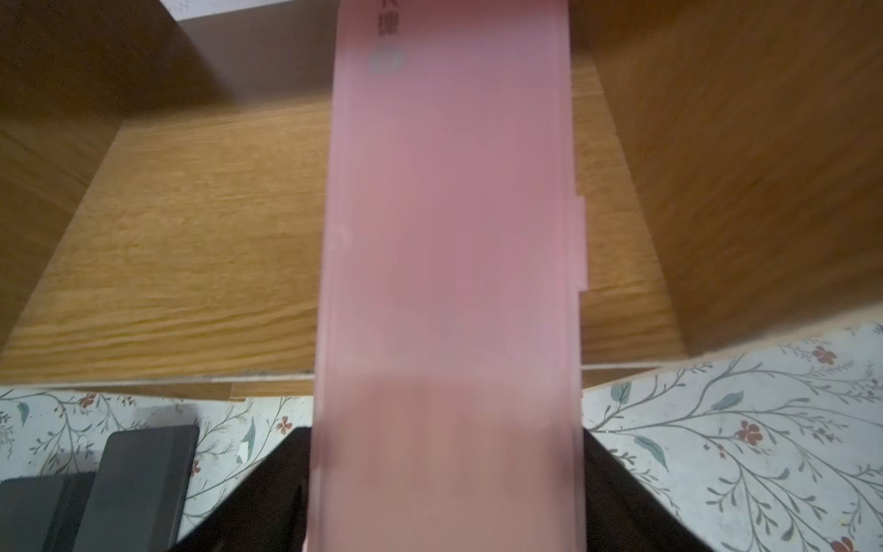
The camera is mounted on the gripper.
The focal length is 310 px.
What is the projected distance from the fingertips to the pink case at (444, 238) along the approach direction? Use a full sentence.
The fingertips would draw level with the pink case at (444, 238) after a forward move of 20 millimetres.
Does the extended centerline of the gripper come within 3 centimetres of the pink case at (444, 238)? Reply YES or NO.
NO
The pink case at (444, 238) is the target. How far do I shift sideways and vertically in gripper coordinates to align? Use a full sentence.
To line the gripper up with the pink case at (444, 238) in its own frame, it should move 1 millimetre right and 57 millimetres up.
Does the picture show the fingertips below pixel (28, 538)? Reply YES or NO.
NO.
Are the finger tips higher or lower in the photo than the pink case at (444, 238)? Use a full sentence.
The finger tips are lower in the photo.
